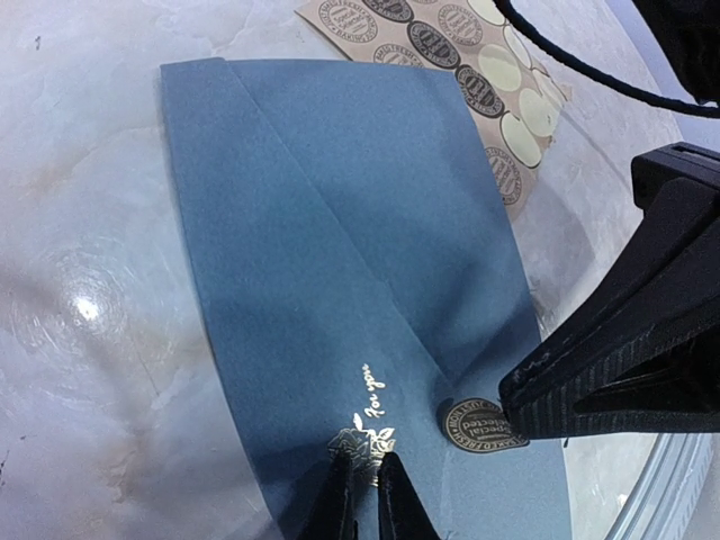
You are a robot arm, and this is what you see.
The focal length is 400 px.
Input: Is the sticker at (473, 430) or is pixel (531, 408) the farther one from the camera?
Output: sticker at (473, 430)
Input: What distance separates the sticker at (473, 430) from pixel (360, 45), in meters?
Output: 0.135
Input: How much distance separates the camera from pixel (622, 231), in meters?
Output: 0.198
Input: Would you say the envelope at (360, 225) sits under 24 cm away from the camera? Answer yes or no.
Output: yes
